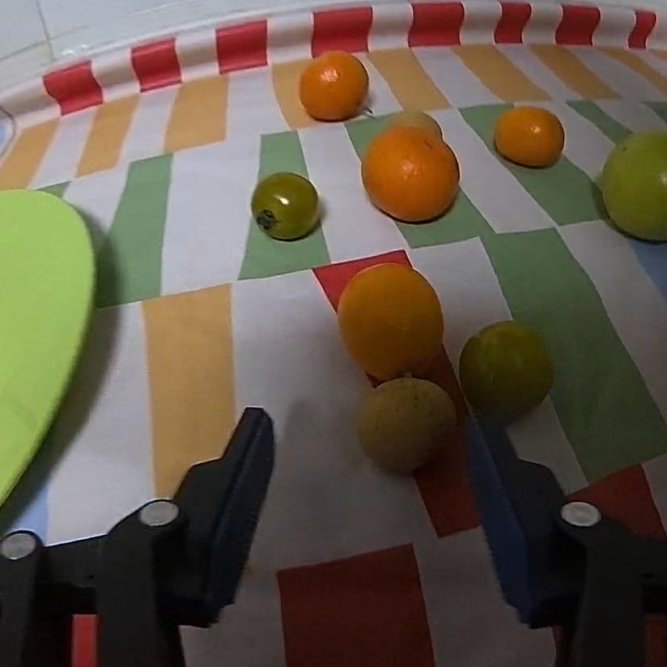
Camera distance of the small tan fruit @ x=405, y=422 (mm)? 126 millimetres
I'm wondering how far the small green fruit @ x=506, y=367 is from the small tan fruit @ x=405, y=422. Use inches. 1.3 inches
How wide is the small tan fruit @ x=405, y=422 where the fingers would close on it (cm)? 2.7 centimetres
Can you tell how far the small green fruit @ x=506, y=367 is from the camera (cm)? 13.5 centimetres
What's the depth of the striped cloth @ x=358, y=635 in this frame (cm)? 10.5 centimetres
